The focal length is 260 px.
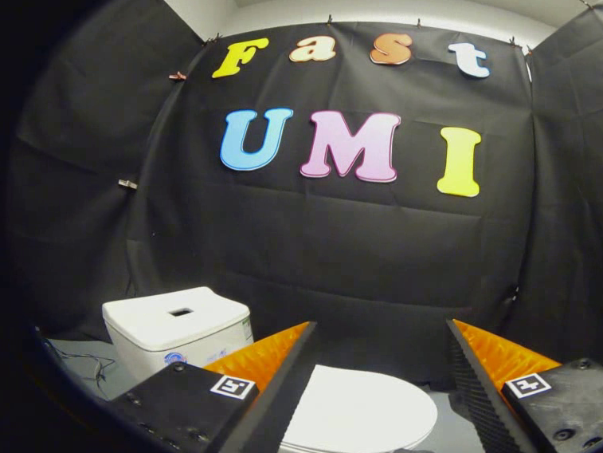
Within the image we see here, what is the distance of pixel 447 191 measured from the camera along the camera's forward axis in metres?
0.82

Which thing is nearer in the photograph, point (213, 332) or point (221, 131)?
point (213, 332)

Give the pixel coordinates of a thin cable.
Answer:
(99,370)

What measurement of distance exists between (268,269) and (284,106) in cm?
79.0

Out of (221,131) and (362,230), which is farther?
(221,131)

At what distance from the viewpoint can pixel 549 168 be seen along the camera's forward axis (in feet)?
2.06

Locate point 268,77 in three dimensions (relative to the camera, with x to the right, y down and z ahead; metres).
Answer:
(-0.227, -0.803, 1.054)

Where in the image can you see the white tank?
[176,328]

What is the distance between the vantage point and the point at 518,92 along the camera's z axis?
699 millimetres

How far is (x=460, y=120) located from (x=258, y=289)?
1155 mm

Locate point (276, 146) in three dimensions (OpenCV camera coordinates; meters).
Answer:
(-0.119, -0.371, 1.021)

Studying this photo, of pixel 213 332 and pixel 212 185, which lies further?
pixel 212 185

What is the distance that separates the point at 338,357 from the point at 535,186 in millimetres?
1185

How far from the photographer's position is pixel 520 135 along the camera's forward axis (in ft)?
2.35

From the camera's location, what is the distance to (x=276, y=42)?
1.06 metres

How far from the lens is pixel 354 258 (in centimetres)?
92.5

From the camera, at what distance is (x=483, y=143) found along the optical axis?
77.2cm

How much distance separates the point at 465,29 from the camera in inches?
30.00

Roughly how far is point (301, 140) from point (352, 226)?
0.45 metres
